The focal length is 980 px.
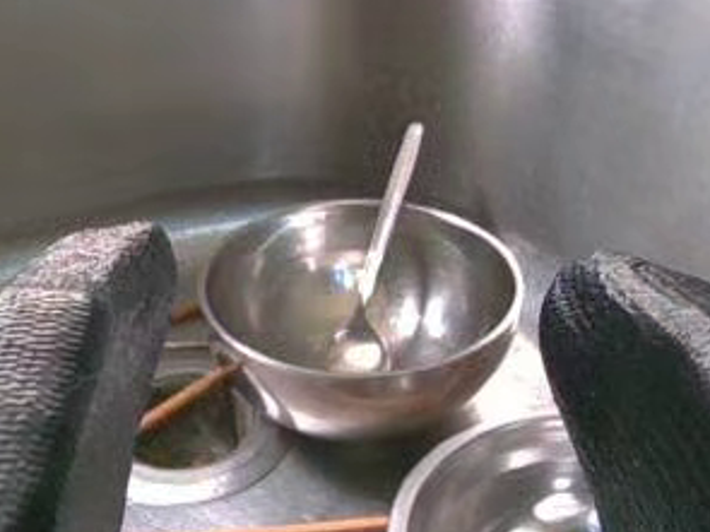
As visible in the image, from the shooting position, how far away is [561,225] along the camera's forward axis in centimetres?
49.4

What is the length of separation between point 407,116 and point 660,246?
0.523 feet

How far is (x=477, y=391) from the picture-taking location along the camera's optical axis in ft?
1.454

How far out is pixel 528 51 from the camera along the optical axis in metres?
0.482

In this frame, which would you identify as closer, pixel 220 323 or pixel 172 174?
pixel 220 323

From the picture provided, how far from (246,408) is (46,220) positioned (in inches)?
6.31

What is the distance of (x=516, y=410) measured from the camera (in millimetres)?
463

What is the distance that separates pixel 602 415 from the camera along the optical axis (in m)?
0.092

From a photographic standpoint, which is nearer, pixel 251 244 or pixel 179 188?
pixel 251 244

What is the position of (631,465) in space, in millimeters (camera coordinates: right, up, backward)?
(23, -17, -86)

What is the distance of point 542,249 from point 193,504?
0.706 feet

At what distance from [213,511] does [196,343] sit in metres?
0.108

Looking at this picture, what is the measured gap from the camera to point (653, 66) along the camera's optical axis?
16.77 inches

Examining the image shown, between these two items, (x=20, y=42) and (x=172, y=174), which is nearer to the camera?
(x=20, y=42)

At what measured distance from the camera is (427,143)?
0.538 meters

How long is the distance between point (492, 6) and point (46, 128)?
9.50 inches

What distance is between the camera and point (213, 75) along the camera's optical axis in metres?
0.533

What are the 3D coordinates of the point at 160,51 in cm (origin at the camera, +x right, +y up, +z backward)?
(-10.5, 11.6, -51.8)

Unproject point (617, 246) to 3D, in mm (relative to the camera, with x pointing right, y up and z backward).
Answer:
(122, 10, -465)

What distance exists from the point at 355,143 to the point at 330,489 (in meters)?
0.205

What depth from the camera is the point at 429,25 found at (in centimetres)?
50.9
